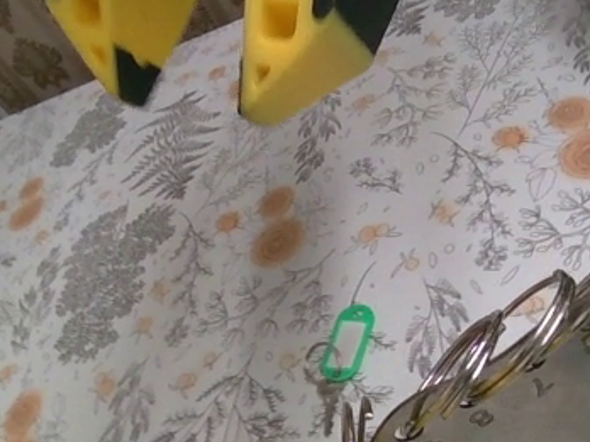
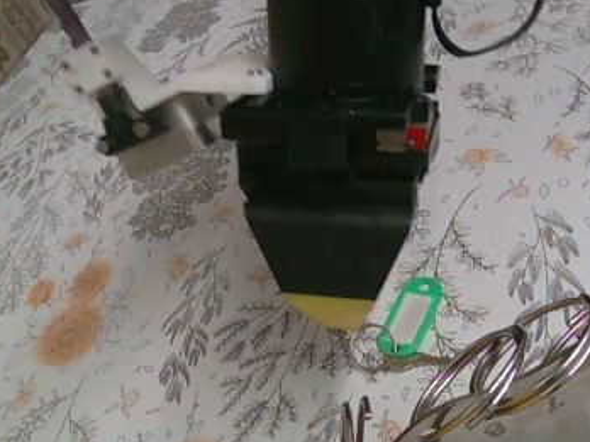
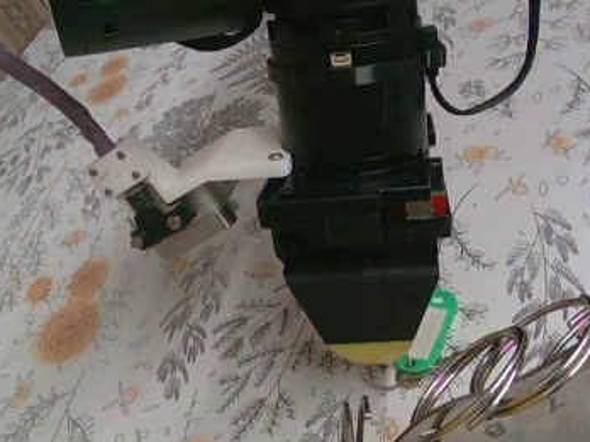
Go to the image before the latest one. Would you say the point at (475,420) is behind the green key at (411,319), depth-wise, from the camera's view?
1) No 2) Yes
1)
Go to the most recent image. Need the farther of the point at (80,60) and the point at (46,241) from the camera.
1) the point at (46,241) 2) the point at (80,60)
2)
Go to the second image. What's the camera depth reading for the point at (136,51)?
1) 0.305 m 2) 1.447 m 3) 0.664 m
3)
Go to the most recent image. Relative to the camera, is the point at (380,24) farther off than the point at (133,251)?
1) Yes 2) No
2)
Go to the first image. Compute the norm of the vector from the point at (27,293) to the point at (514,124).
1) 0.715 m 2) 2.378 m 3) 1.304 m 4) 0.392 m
4)
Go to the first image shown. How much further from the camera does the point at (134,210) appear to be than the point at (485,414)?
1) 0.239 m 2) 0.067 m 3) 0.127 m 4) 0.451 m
4)
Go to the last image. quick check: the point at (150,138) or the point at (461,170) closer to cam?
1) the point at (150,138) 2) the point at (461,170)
2)
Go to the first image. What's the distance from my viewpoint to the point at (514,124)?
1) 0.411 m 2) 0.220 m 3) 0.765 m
1)
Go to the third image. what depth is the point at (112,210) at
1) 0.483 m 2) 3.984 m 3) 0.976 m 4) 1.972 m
1)
